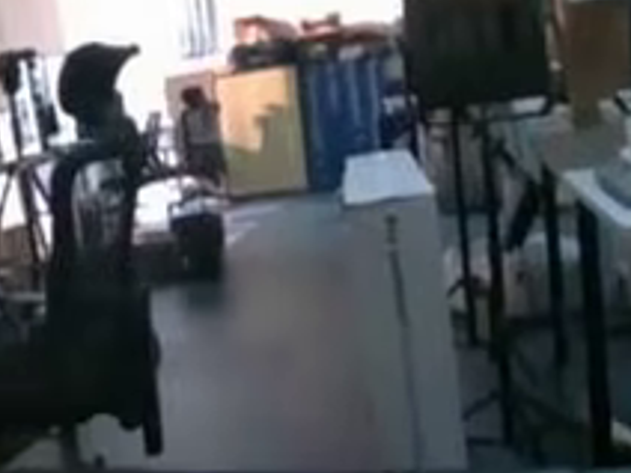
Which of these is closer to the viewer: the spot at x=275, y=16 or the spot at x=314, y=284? The spot at x=314, y=284
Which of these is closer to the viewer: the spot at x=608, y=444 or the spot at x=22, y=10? The spot at x=608, y=444
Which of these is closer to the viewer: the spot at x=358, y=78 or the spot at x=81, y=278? The spot at x=81, y=278
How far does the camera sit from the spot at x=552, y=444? 9 feet
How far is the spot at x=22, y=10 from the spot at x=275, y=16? 6 feet
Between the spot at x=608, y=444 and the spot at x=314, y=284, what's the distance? 9 feet
